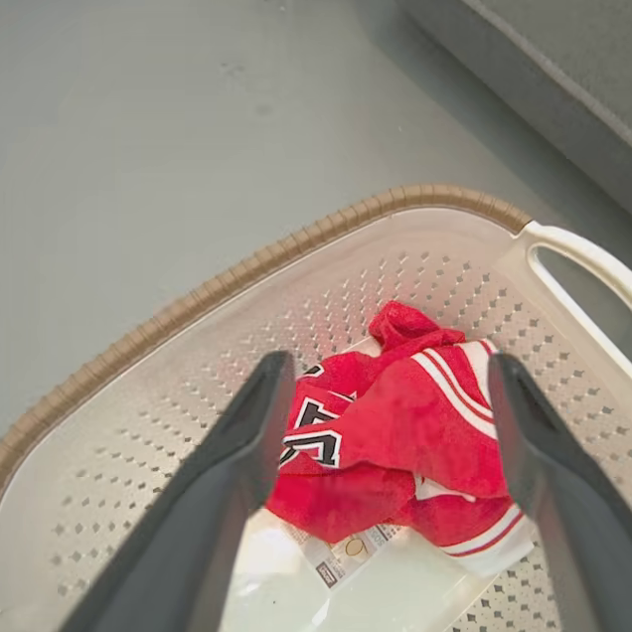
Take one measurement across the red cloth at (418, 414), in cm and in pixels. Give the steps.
Physical span ≈ 12.7 cm
Endpoints: (392, 522), (440, 328)
Span in the image = √((440 − 392)² + (522 − 328)²) = 200 px
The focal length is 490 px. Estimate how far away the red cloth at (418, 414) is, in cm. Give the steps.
Distance = focal length × physical span / span in the image = 490 × 12.7 / 200 = 31.1 cm
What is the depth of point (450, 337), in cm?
32.1
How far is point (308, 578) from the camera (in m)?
0.322
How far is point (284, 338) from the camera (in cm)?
27.5
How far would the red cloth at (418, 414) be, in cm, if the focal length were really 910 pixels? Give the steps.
Distance = focal length × physical span / span in the image = 910 × 12.7 / 200 = 57.8 cm
